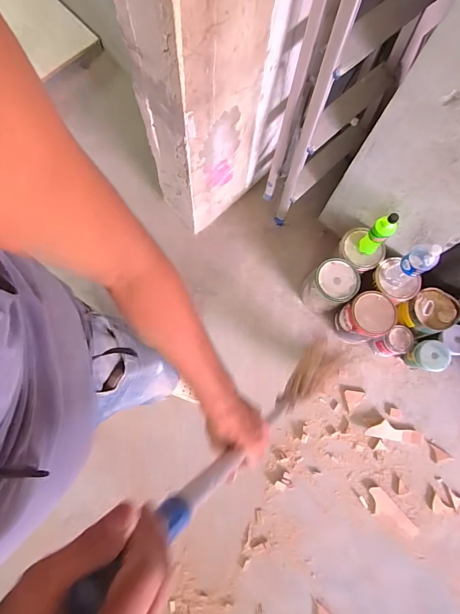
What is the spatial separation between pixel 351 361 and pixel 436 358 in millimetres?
283

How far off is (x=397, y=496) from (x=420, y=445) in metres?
0.197

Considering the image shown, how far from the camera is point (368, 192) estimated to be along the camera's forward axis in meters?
1.152

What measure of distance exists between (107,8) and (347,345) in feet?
5.414

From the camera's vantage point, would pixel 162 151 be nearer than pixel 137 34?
No

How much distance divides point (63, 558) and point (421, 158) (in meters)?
1.103

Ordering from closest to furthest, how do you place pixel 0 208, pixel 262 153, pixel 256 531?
pixel 0 208
pixel 256 531
pixel 262 153

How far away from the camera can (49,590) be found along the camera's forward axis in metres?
0.193

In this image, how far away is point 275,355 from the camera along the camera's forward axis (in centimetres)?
130.7

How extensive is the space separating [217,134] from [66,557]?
3.361 ft

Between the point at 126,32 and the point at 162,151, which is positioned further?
the point at 162,151

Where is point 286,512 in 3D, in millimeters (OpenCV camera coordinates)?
(196, 715, 1194)

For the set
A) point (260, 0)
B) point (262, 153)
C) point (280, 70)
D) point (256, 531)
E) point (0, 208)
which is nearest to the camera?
point (0, 208)

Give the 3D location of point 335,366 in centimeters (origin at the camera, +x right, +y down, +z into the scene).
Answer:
(40.6, 23.0, 132.0)

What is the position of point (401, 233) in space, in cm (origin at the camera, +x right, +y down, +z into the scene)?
(58.2, -24.7, 116.3)

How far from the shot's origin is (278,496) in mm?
1205

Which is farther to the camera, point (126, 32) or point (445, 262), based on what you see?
point (445, 262)

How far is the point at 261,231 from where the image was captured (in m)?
1.483

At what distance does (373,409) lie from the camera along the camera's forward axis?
4.217 feet

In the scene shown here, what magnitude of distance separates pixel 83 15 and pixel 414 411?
6.869 ft

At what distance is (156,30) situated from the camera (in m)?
0.666

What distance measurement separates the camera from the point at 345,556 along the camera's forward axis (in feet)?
3.826

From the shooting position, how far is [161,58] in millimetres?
730
